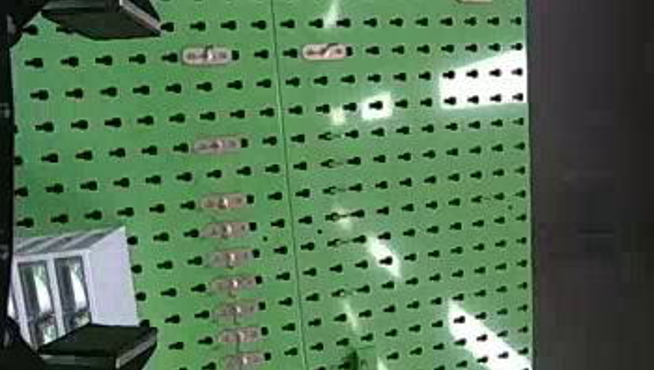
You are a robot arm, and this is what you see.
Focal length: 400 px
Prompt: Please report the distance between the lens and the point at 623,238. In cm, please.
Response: 95.0 centimetres

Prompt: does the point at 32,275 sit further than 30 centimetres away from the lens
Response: yes

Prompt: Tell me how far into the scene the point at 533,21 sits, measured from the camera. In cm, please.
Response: 85.3 centimetres

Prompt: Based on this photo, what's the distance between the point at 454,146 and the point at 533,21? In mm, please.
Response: 362 millimetres

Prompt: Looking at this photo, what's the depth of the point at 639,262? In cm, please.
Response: 96.8 centimetres

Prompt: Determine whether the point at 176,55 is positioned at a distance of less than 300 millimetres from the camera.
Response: no

